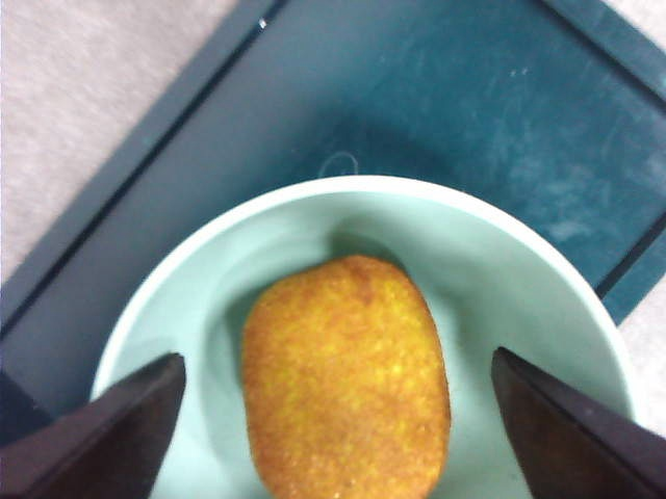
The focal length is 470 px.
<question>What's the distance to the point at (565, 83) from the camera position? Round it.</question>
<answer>16 cm</answer>
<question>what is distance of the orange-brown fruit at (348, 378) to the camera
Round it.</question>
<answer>12 cm</answer>
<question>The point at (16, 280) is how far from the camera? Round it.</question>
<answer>17 cm</answer>
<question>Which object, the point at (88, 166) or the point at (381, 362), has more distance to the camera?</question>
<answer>the point at (88, 166)</answer>
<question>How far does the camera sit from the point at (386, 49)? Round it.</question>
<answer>16 cm</answer>
